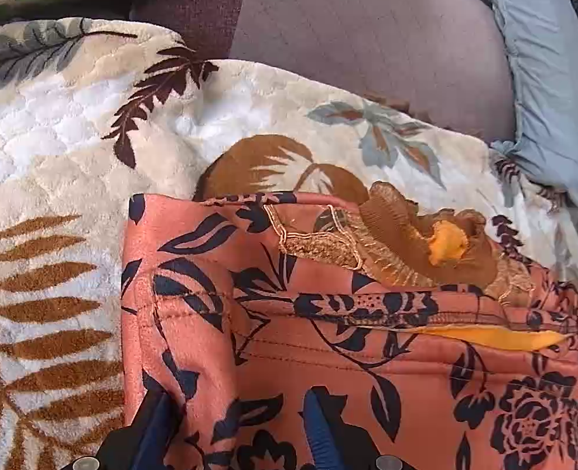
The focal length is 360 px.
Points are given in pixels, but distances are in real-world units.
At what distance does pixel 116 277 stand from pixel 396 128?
32.4cm

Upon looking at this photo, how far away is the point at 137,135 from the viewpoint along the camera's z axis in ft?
0.717

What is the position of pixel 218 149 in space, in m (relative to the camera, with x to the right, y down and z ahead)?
(-0.048, -0.061, 0.247)

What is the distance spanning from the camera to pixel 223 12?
1.005 ft

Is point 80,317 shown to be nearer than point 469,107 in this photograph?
Yes

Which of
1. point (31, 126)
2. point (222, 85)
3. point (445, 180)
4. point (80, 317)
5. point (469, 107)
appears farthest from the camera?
point (469, 107)

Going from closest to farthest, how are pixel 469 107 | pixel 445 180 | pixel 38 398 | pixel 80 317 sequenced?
1. pixel 38 398
2. pixel 80 317
3. pixel 445 180
4. pixel 469 107

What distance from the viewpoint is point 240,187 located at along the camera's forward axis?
23.3cm

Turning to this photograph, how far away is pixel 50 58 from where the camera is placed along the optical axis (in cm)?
20.7

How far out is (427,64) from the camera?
405 mm

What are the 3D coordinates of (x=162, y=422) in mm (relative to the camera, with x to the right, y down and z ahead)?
(-36, 54, 89)

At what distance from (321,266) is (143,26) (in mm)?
218

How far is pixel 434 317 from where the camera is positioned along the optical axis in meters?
0.189

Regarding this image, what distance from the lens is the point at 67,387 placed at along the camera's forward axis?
12.4 cm

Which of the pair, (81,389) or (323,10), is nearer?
(81,389)

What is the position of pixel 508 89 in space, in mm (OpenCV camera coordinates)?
(346, -241, 460)

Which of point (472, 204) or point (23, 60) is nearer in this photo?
point (23, 60)

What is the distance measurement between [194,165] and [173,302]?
122mm

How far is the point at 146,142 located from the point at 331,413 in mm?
196

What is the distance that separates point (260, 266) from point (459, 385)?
0.430 ft

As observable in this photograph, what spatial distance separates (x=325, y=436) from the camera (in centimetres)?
8.7

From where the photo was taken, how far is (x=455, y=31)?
1.329 feet

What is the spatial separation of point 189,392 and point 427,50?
464 mm
